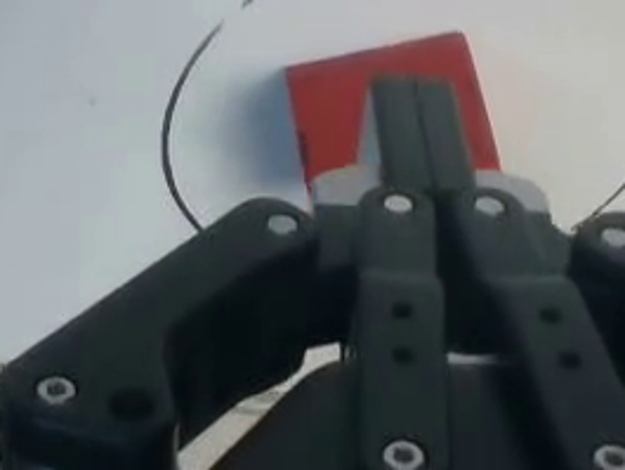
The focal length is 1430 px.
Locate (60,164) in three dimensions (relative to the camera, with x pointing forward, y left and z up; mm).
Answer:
(420, 74, 21)

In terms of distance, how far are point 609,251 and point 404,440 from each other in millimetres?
57

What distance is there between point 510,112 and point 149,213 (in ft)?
0.369

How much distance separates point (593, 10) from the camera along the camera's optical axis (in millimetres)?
400

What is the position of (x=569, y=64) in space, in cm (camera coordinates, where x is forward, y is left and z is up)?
(41.5, -7.2, 4.7)

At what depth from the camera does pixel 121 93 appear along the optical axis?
0.401 m

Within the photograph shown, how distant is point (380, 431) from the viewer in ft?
0.461

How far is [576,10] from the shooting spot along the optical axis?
0.400 meters

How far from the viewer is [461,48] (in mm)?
395

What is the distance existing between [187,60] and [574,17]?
106 millimetres

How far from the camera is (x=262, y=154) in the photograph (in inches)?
16.78

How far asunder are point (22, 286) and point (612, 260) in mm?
307

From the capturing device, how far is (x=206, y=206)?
442 millimetres

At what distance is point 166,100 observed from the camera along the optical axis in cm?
40.5

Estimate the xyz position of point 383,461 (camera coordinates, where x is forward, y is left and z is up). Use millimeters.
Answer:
(137, -7, -22)

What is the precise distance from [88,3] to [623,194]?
185mm

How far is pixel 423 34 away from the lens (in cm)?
39.8

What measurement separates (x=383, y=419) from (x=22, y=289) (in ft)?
1.104
